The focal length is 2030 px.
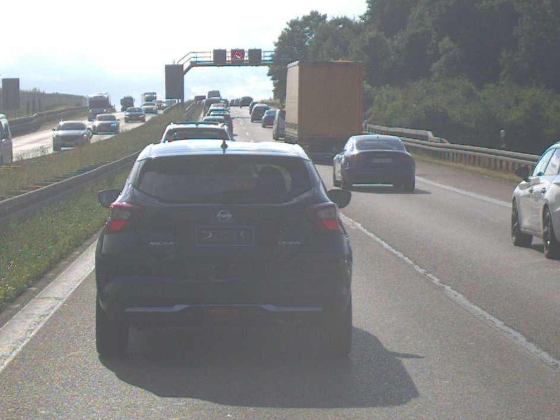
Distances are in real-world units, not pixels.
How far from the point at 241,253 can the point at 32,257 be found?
6943mm

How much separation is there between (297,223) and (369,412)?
6.92 feet

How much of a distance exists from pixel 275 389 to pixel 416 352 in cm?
232

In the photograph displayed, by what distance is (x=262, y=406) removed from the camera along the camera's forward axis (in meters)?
11.5

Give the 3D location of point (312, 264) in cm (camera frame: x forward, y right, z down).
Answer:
(1325, 21, 35)

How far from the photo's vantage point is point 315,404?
1168 centimetres

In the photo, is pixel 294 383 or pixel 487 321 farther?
pixel 487 321

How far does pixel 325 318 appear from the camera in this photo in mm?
13248

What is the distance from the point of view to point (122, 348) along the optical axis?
1345 centimetres

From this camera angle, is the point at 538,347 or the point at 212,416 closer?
the point at 212,416

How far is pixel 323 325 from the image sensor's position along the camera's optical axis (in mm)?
13636

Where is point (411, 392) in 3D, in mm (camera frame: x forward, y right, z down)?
(12096, 780, 1073)

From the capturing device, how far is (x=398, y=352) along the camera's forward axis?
46.9 ft

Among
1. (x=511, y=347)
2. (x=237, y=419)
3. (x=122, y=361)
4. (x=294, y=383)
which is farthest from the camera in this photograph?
(x=511, y=347)

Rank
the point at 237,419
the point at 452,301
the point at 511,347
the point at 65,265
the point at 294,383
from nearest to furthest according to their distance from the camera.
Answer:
the point at 237,419
the point at 294,383
the point at 511,347
the point at 452,301
the point at 65,265

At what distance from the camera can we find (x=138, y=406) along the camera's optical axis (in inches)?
453

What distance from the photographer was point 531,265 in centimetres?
2371

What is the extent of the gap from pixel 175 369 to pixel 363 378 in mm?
1339

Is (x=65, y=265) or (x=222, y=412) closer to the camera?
(x=222, y=412)

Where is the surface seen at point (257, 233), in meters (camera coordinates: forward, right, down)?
(13.32, -0.15, 0.15)

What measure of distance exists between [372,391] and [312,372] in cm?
87

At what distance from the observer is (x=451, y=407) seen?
11.5 metres

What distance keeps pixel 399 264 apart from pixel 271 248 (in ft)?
33.7
